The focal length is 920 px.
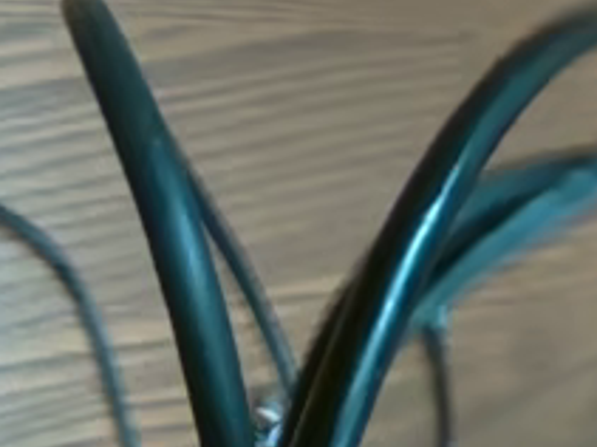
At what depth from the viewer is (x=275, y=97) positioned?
41.7cm

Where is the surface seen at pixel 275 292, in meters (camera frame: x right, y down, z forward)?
(-0.010, 0.029, 0.390)

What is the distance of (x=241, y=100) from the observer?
1.330 feet

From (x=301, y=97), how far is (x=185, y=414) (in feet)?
0.518

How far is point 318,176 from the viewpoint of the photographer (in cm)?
42.1

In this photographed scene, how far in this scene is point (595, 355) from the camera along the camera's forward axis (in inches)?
20.13

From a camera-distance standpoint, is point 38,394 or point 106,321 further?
point 106,321

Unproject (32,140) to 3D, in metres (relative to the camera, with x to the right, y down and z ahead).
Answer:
(-0.099, -0.031, 0.340)

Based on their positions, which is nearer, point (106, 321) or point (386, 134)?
point (106, 321)

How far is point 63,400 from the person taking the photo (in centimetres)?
32.3

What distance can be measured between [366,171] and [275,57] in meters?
0.069

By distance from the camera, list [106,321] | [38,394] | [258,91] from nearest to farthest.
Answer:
[38,394] < [106,321] < [258,91]

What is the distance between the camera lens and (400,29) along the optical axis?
482mm

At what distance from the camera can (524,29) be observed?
55.2 cm

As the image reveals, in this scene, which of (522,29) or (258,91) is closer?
(258,91)

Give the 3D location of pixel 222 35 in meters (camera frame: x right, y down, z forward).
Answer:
(-0.034, -0.084, 0.408)

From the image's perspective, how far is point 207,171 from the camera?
1.264 feet

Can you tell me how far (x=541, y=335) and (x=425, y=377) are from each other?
0.296 ft

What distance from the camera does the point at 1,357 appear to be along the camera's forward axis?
31.3 centimetres

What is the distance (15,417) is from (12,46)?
0.450 feet

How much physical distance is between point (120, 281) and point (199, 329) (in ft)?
0.898

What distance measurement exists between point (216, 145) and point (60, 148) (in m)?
0.071

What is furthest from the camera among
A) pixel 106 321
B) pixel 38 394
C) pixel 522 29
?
pixel 522 29
